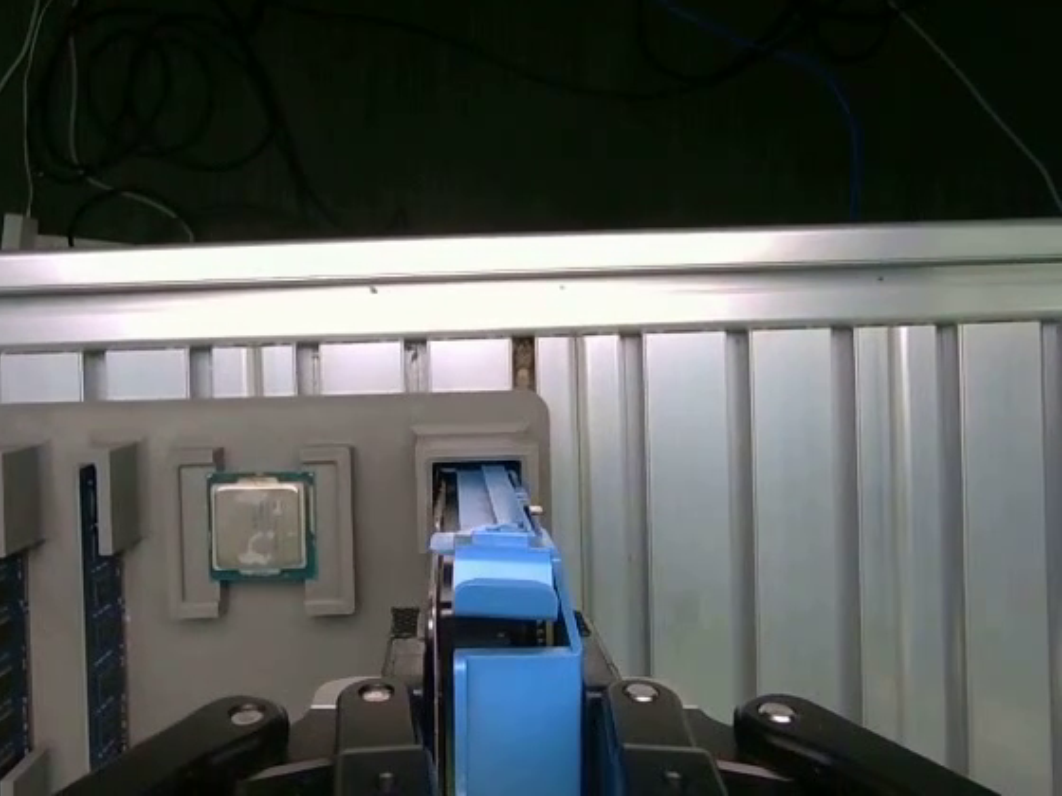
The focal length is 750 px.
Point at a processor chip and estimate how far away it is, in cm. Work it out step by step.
Position in the image: (258, 510)
Edge pixels: (260, 475), (262, 577)
Span in the image = √((262 - 260)² + (577 - 475)²) = 102 px
Real span ≈ 3.6 cm
Distance from the camera = focal length · real span / span in the image = 750 · 3.6 / 102 = 26.5 cm
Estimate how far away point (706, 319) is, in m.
0.280
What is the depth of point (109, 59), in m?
1.112
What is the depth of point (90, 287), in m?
0.277
